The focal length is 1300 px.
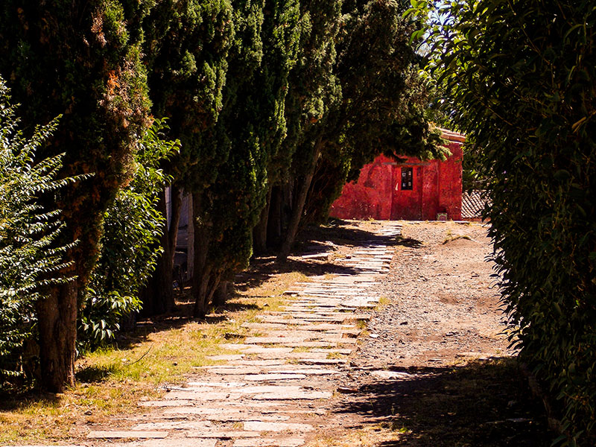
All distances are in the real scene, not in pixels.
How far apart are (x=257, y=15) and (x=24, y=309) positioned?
938 cm

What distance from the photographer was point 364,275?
96.4 feet

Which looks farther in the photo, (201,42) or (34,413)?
(201,42)

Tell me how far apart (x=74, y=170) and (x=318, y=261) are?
2124 centimetres

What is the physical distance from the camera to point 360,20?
30.8 m

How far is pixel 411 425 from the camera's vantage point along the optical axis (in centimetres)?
1052

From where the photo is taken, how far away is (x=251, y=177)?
774 inches

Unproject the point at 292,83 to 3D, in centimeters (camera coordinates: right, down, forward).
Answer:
(-10, -260, 2402)

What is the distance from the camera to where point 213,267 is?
19828 millimetres

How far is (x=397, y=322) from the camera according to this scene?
66.4 feet

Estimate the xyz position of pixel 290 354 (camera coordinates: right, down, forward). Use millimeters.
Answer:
(-98, 1641, 16172)

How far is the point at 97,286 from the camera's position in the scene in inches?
546

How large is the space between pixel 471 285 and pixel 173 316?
8017 mm

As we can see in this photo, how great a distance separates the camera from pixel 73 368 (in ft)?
41.5

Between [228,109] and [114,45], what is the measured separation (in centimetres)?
747

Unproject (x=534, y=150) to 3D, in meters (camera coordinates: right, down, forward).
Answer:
(1.29, -0.40, 7.06)

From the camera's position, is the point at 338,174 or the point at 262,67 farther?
the point at 338,174

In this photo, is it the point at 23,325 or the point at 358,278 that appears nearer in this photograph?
the point at 23,325

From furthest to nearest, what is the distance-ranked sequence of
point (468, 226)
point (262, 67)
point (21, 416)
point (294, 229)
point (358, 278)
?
point (468, 226) > point (294, 229) > point (358, 278) > point (262, 67) > point (21, 416)

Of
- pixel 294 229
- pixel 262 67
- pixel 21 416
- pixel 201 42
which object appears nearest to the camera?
pixel 21 416

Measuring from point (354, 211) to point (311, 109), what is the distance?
31.1 m

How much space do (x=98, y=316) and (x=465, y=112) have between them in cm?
515

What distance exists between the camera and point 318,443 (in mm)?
9930
